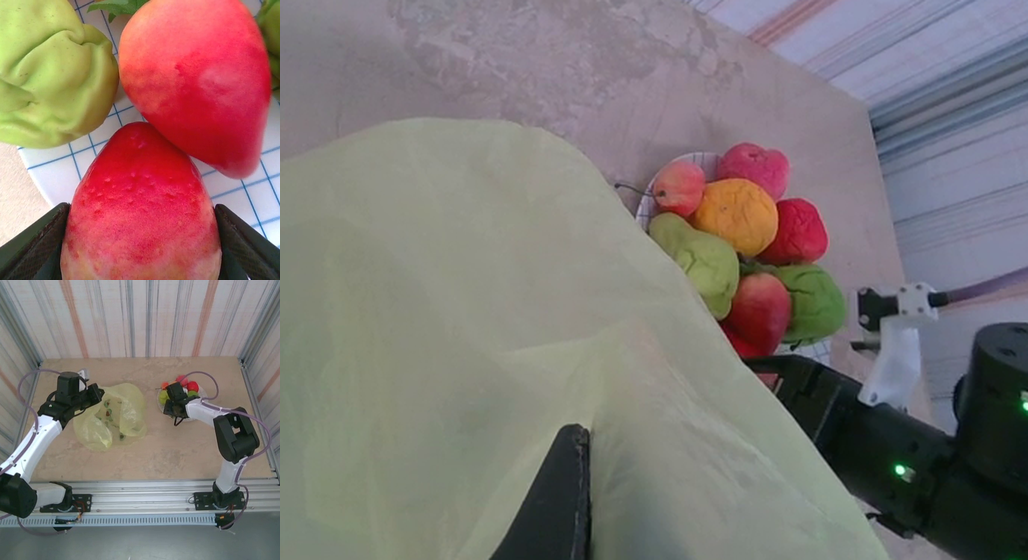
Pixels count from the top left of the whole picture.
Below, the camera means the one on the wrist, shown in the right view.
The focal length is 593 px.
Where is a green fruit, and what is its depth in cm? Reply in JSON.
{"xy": [702, 263], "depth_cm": 40.3}
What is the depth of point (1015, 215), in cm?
70.0
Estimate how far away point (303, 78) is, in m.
0.34
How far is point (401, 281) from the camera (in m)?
0.29
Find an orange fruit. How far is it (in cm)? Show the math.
Position in the image: (734, 214)
Edges: (703, 193), (775, 234)
Size in the image = √((775 - 703)² + (234 - 193)²) = 83 px
Real size ≈ 6.4 cm
Depth = focal length × real size / size in the image = 593 × 6.4 / 83 = 45.7 cm
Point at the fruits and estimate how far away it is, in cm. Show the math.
Position in the image: (739, 246)
Edges: (703, 193), (775, 235)
Size in the image = √((775 - 703)² + (235 - 193)²) = 83 px
Real size ≈ 6.4 cm
Depth = focal length × real size / size in the image = 593 × 6.4 / 83 = 45.7 cm
